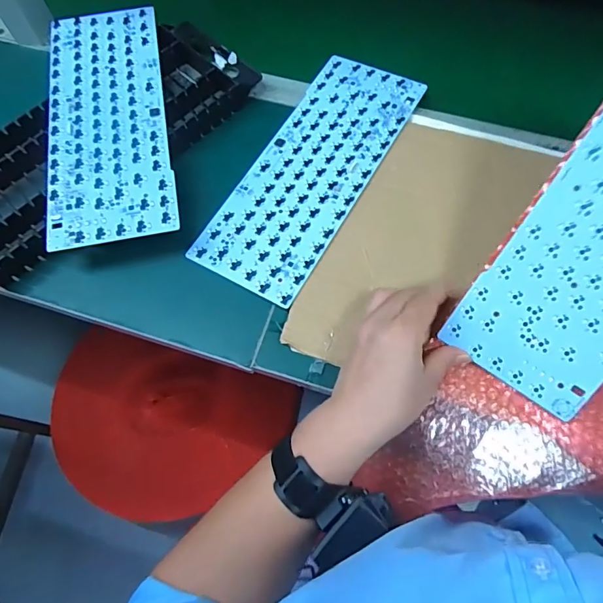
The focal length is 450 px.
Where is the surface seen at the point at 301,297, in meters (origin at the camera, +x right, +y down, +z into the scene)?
(0.000, -0.003, 0.420)

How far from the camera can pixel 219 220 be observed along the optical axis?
1.512ft

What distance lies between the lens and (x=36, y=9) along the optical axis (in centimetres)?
52.9

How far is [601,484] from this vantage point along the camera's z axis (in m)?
0.359

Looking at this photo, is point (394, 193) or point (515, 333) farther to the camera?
point (394, 193)

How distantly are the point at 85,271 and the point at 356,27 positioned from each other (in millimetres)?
676

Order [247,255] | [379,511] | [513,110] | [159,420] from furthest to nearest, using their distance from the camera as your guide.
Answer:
[159,420] > [513,110] > [247,255] > [379,511]

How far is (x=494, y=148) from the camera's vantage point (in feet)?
1.533

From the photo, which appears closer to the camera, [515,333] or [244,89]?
[515,333]

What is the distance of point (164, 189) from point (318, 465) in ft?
0.958

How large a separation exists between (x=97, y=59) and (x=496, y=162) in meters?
0.453

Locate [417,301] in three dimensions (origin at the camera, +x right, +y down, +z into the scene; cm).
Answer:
(9.6, 0.0, 37.2)

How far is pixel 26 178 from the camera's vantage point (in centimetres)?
48.2

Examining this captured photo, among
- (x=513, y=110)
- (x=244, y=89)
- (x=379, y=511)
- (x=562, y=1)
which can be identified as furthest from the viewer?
(x=513, y=110)

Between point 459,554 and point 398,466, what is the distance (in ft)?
0.390

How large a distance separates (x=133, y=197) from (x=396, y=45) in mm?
630

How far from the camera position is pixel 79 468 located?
0.926m

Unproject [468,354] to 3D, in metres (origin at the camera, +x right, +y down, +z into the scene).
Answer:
(0.143, 0.046, 0.384)

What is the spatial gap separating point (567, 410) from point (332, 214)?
26.9cm

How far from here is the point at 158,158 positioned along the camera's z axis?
0.447 m

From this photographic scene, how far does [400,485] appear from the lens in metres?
0.380

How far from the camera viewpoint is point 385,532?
1.004 feet

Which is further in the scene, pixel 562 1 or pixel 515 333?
pixel 562 1
